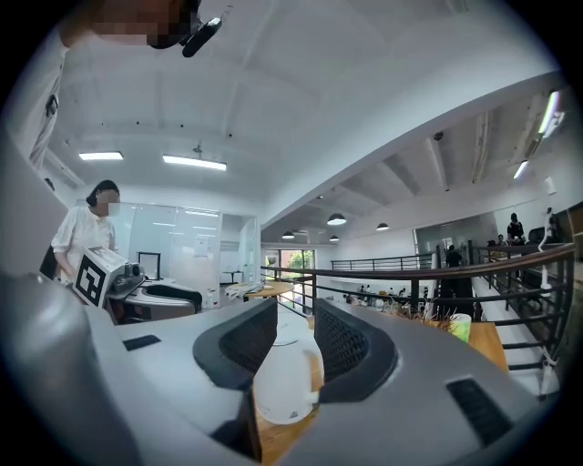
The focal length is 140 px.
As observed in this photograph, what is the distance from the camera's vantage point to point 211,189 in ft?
10.853

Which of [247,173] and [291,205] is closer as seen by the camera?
[291,205]

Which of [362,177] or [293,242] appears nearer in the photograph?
[362,177]

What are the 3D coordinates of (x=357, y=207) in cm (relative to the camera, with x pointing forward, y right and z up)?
(624.1, 316.8, 118.2)

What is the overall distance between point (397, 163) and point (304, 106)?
318.7 centimetres

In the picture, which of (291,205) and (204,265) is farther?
(204,265)

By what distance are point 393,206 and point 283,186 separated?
5.794 metres

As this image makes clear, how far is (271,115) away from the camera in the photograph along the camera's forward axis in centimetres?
220.4

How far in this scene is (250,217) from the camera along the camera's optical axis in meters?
3.942

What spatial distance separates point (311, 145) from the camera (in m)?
2.100

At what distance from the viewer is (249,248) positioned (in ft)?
13.415

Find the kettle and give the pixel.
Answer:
(287, 384)

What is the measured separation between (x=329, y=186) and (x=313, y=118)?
55.27 inches

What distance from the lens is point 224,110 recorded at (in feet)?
6.413

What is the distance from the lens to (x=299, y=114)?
2196mm

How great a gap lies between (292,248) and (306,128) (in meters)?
5.459

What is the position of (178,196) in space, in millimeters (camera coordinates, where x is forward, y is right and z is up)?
(2876, -2871, 925)

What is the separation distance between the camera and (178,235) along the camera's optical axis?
273.8 cm
